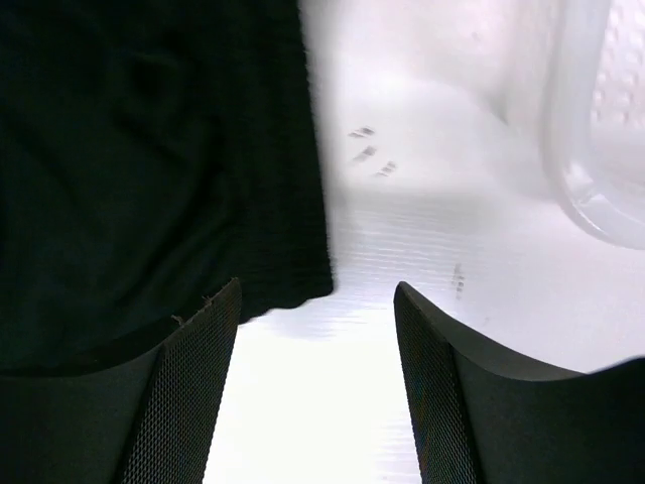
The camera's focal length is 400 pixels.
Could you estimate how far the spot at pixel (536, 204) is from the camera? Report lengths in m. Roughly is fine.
Depth: 0.22 metres.
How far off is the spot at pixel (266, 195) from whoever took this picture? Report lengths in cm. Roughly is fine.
About 20 centimetres.
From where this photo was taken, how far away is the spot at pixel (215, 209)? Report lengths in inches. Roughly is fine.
Looks like 8 inches.
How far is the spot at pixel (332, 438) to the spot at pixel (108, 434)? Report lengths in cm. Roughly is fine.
Roughly 20 centimetres.
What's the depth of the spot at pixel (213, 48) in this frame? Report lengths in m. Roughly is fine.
Approximately 0.18 metres.
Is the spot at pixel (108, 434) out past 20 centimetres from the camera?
no
